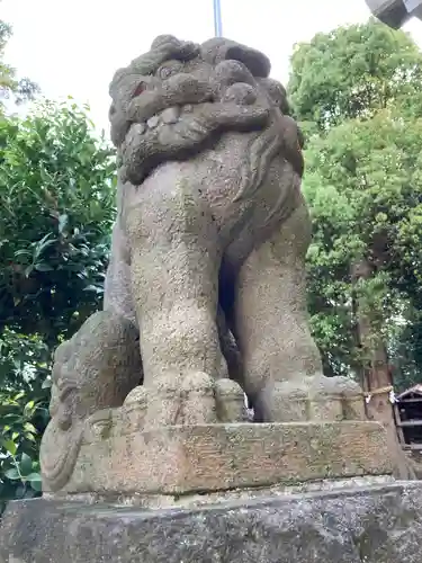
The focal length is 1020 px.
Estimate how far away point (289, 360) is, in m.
2.06
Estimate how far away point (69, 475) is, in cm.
204.5
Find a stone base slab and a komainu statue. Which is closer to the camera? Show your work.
Stone base slab: pixel (229, 457), depth ~ 177.1 cm
Komainu statue: pixel (194, 275), depth ~ 199.2 cm
Comparison: 177.1 < 199.2
Closer: stone base slab
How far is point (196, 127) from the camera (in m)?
2.03
